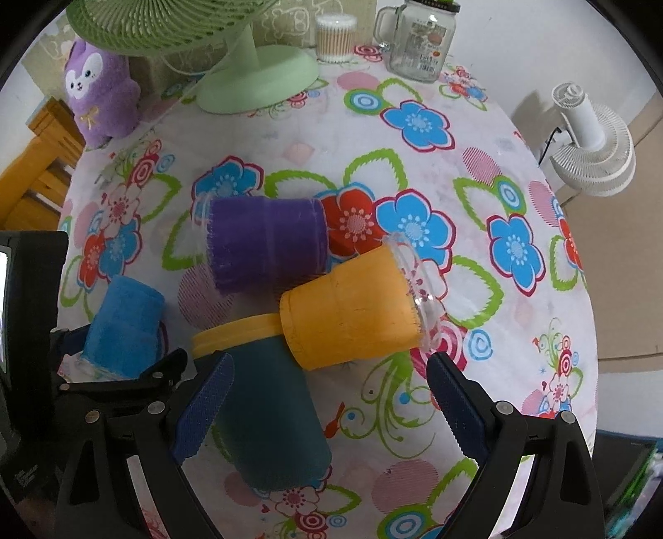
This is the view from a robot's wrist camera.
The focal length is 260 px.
1. Length of the straight line joining the purple cup at (263, 242) and the orange cup at (371, 307)? (in centimeters) Round it. Say it as you would aloud.
seven centimetres
2. What length does the orange cup at (371, 307) have? (in centimeters) Round it. Say it as you would aloud.
eight centimetres
3. Looking at this photo, what's the depth of the purple cup at (263, 242)? (in centimeters) Round it. Say it as you would aloud.
fourteen centimetres
4. Depth check: which is nearer the camera, the green desk fan at (259, 77) or the blue cup at (123, 336)?
the blue cup
5. With the gripper opened to 9 centimetres, will the orange cup at (371, 307) fit between the fingers?
yes
